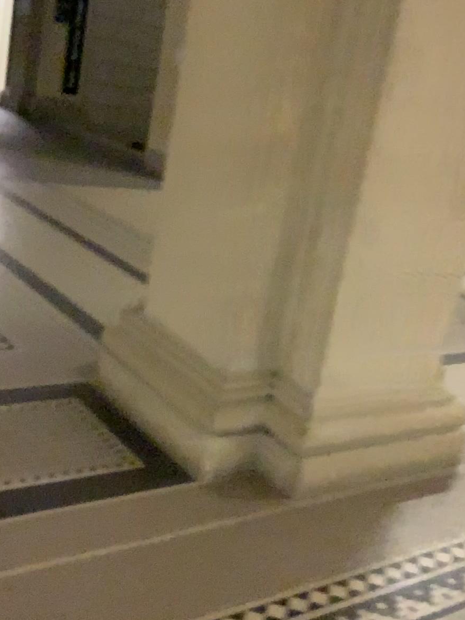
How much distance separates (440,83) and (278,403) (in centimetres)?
102

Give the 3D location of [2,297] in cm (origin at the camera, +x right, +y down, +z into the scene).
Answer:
(-99, -6, 369)

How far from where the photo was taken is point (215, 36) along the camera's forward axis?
244 centimetres

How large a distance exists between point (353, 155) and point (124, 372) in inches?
40.3

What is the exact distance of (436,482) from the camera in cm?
264

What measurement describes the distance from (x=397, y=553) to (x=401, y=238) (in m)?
0.88

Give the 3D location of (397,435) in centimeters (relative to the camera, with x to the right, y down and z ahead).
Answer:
(51, 39, 261)

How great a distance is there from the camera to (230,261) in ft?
7.99

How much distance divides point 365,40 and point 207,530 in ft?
4.37

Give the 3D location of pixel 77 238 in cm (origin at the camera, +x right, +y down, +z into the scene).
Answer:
(-89, -41, 489)

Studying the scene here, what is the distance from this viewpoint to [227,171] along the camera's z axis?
2.41 metres

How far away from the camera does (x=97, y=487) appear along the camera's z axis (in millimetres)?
2292

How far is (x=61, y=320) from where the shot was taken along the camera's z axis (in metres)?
3.54

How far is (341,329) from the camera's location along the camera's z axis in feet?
8.02

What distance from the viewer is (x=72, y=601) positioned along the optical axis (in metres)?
1.81

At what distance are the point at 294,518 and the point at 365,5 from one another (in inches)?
54.2

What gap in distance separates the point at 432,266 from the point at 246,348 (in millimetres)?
636

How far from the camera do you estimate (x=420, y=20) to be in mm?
2228
